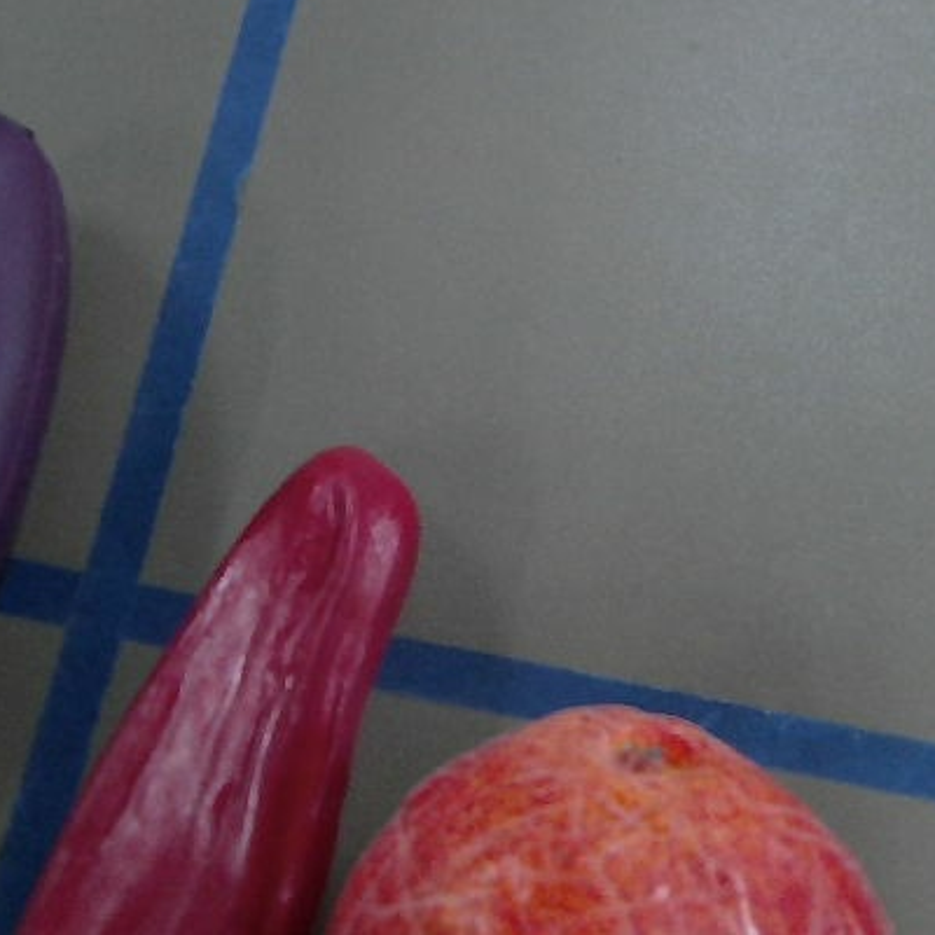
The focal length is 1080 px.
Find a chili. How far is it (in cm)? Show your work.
Location: (232, 725)
Endpoints: (150, 673), (351, 767)
Size in pixels = √((351 - 150)² + (767 - 673)²) = 222 px
Physical size ≈ 3.5 cm
Distance = focal length × physical size / size in pixels = 1080 × 3.5 / 222 = 17.0 cm
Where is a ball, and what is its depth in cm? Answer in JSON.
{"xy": [618, 828], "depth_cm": 13.0}
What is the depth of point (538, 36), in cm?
23.0
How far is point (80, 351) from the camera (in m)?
0.21
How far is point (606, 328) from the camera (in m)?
0.21
